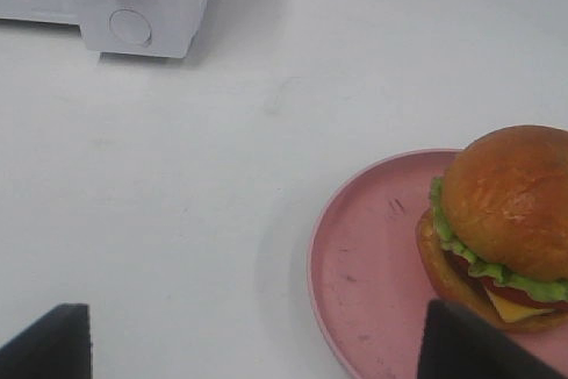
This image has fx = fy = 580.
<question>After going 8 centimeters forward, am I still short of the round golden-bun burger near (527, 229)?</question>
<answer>yes</answer>
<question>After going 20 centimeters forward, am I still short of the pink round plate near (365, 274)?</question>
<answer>yes</answer>
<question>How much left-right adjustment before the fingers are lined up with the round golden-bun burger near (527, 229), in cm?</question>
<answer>That's 13.8 centimeters right.</answer>
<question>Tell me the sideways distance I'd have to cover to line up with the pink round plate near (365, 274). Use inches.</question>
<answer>3.1 inches right, more or less.</answer>
